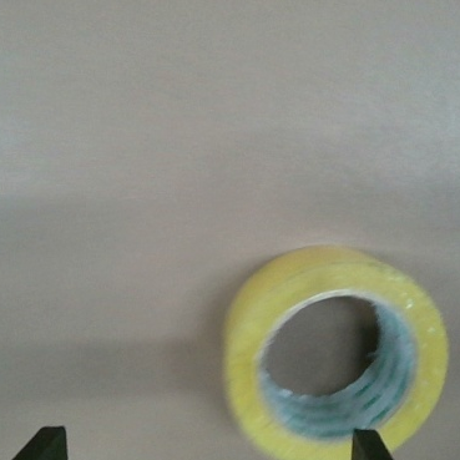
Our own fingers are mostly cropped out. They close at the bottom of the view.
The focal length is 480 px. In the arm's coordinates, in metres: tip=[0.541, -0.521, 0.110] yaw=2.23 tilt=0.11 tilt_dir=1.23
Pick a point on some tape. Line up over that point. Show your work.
Tape: pixel (303, 430)
Spot straight below the gripper: (209, 347)
Error right in the image ~ 0.048 m
Error up in the image ~ -0.035 m
Image right, in the arm's axes = (cos(yaw), sin(yaw)) = (cos(2.23), sin(2.23)) = (-0.612, 0.790)
Image up, in the arm's axes = (-sin(yaw), cos(yaw)) = (-0.790, -0.612)
Move = error right * image right + error up * image up = 0.048 * (-0.612, 0.790) + (-0.035) * (-0.790, -0.612) = (-0.002, 0.059) m
Target = tip + move = (0.541, -0.521) + (-0.002, 0.059) = (0.539, -0.462) m
Distance to move = sqrt((-0.002)**2 + 0.059**2) = 0.059 m
Lined up already (within 0.02 m)? 0.059 >= 0.02, so no
